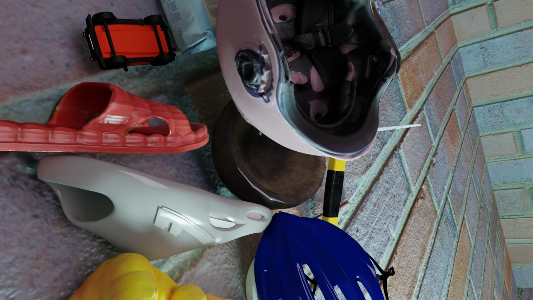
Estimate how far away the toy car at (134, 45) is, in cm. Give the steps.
Opposite edges: (83, 36), (170, 41)
Actual span parallel to the image plane: about 9.1 cm
Span in the image = sqrt((170 - 83)^2 + (41 - 36)^2) = 87 px
Focal length: about 380 px
Depth = focal length * actual span / span in the image = 380 * 9.1 / 87 = 39.7 cm
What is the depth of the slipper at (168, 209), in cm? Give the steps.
Opposite edges: (38, 164), (266, 228)
Actual span parallel to the image plane: about 23.8 cm
Span in the image = sqrt((266 - 38)^2 + (228 - 164)^2) = 237 px
Depth = focal length * actual span / span in the image = 380 * 23.8 / 237 = 38.2 cm
